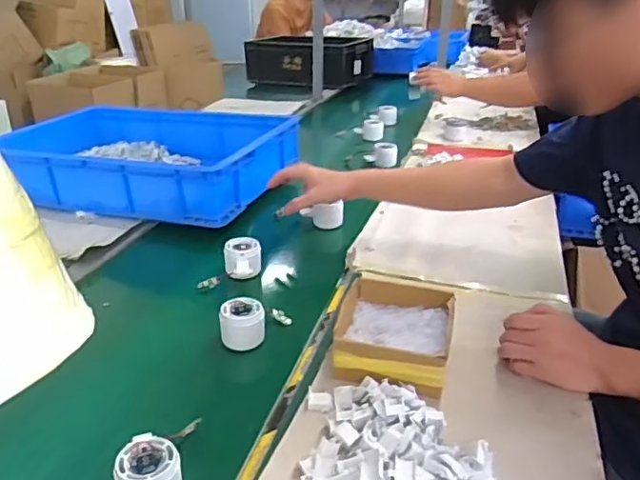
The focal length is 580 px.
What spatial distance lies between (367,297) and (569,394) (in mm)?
289

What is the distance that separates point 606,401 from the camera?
72.3cm

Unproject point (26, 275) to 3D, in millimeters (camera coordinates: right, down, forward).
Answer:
(-100, 12, 196)

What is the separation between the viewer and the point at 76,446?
630mm

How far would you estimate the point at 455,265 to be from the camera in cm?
96.0

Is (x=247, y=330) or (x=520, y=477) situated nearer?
(x=520, y=477)

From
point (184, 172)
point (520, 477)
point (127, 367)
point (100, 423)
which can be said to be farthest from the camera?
point (184, 172)

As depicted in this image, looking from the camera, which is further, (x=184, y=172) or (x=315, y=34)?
(x=315, y=34)

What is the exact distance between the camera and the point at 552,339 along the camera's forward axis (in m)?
0.697

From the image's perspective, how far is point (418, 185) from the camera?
1002 mm

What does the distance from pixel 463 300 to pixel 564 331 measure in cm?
20.1

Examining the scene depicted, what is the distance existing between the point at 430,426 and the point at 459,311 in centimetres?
29.8

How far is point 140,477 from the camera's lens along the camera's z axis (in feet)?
1.711

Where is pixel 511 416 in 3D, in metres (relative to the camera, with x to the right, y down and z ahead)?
(0.218, 0.201, 0.660)

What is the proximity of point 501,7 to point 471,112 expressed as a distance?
55.65 inches

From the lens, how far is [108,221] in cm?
114.3

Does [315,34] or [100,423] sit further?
[315,34]

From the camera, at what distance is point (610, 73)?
0.646 metres

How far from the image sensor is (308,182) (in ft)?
3.438

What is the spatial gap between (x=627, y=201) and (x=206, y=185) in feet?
2.259

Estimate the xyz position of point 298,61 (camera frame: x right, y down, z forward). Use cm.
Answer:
(-9.2, -76.7, 248.8)

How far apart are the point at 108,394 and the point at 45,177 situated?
2.025 ft

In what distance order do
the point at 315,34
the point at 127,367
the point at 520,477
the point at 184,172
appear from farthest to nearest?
the point at 315,34 > the point at 184,172 > the point at 127,367 > the point at 520,477
